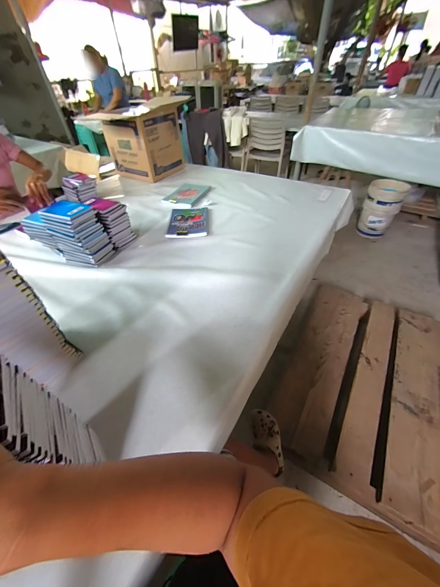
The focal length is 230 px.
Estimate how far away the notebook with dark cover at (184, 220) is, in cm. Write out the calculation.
Opposite edges: (168, 222), (208, 222)
True size ≈ 15.9 cm
Apparent size = 208 - 168 = 40 px
Distance = focal length * true size / apparent size = 230 * 15.9 / 40 = 91.4 cm
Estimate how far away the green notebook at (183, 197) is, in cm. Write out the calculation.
Opposite edges: (162, 202), (211, 186)
True size ≈ 24.9 cm
Apparent size = sqrt((211 - 162)^2 + (202 - 186)^2) = 52 px
Distance = focal length * true size / apparent size = 230 * 24.9 / 52 = 110.1 cm
